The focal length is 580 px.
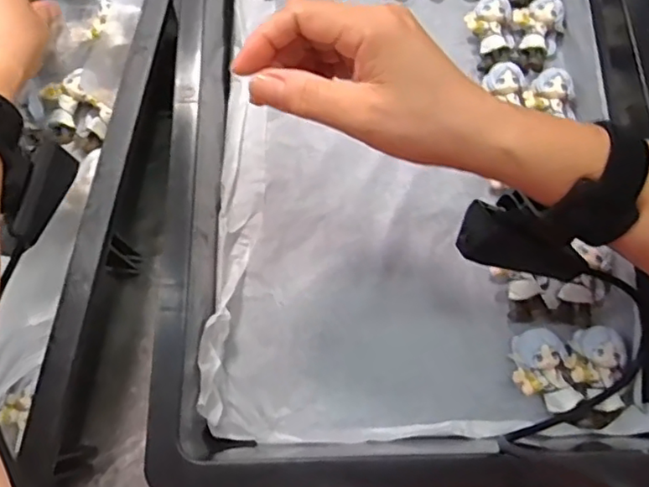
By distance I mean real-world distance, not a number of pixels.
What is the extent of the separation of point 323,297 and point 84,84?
23.3cm

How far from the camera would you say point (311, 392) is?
39.1cm

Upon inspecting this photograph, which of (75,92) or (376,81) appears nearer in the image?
(376,81)

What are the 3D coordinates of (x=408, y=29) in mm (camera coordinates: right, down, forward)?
(38, -98, 257)

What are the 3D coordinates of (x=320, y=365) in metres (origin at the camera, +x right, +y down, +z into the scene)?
(-0.003, 0.079, 0.395)

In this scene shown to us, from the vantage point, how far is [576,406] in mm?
369

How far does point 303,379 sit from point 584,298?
19.2cm

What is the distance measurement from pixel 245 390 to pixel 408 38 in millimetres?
246

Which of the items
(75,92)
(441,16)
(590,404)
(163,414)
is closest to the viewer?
(163,414)

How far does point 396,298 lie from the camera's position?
406 mm

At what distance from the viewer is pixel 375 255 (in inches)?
16.26

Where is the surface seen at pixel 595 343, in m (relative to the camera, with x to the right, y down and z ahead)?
(0.171, 0.062, 0.377)

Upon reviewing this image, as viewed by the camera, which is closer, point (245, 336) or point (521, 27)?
point (245, 336)

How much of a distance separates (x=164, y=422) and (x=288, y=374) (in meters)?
0.105

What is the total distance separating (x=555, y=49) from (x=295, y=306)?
0.285 m

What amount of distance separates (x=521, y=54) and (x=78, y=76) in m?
0.337

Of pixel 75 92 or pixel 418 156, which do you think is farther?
pixel 75 92

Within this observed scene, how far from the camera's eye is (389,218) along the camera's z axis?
1.380 feet

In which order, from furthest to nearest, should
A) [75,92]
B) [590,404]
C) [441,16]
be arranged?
1. [441,16]
2. [75,92]
3. [590,404]

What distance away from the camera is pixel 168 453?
11.74 inches

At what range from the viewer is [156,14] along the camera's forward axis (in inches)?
14.31

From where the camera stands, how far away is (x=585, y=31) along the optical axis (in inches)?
16.38

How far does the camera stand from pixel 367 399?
0.390 meters
